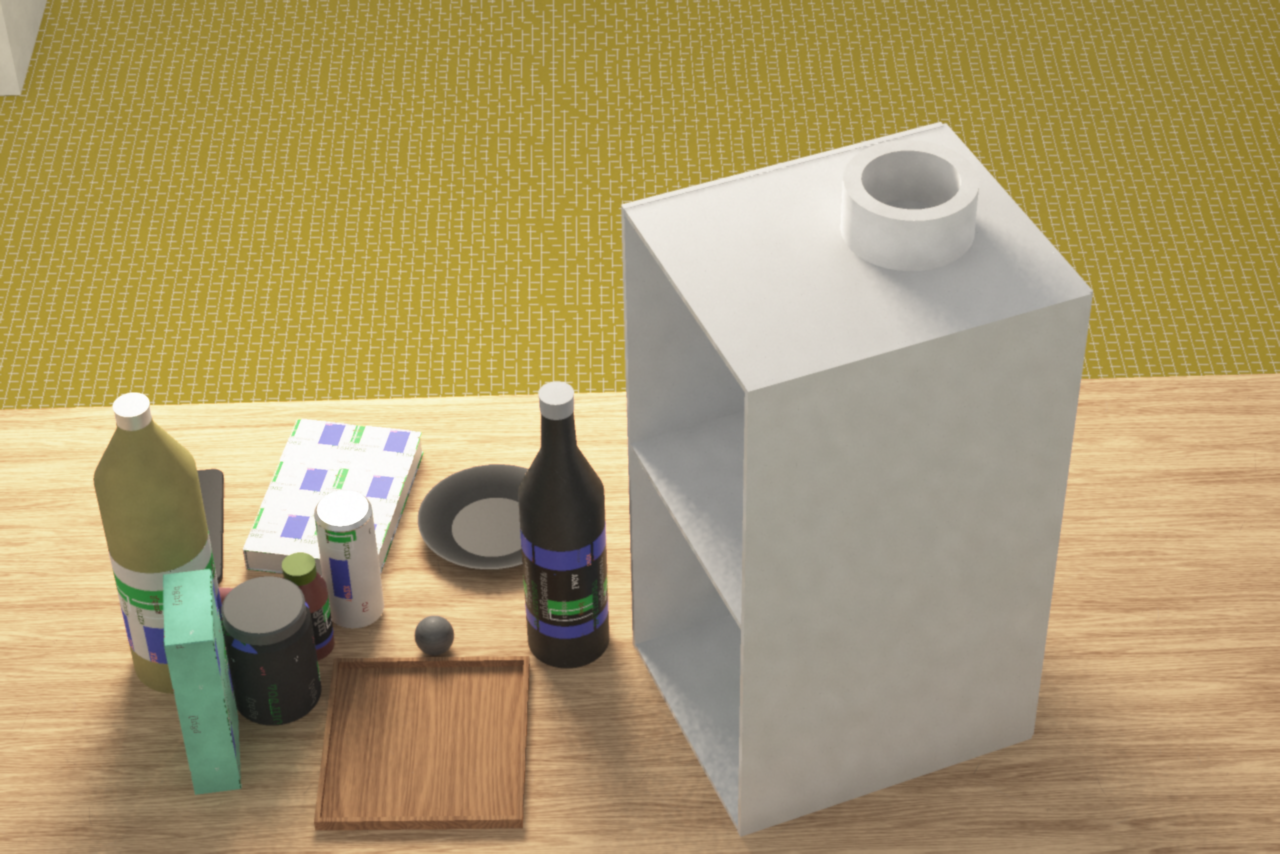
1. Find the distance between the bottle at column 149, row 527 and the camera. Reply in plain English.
About 2.13 m.
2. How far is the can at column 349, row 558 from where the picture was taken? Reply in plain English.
Maybe 2.26 m.
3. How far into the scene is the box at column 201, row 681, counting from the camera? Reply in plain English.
2.09 m from the camera.
